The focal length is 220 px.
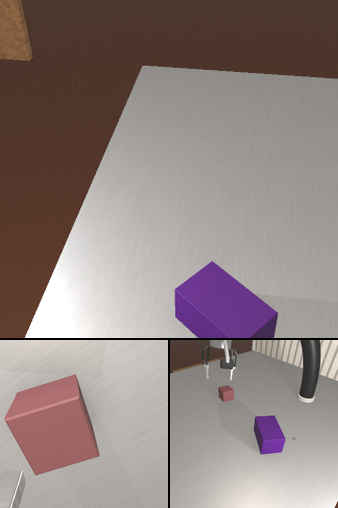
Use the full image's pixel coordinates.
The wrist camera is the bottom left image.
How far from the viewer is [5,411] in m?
0.212

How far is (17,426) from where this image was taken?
6.28 inches

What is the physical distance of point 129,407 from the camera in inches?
8.71

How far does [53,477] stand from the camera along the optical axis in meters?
0.255

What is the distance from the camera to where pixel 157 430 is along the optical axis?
0.237 m

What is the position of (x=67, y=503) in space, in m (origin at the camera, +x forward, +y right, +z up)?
(0.277, -0.020, -0.098)

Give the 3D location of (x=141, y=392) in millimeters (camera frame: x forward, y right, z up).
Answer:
(214, 56, 31)

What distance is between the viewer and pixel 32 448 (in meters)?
0.169

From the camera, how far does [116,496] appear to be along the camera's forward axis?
279mm

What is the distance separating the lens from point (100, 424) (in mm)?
228

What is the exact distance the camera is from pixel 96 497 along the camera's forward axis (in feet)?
0.907
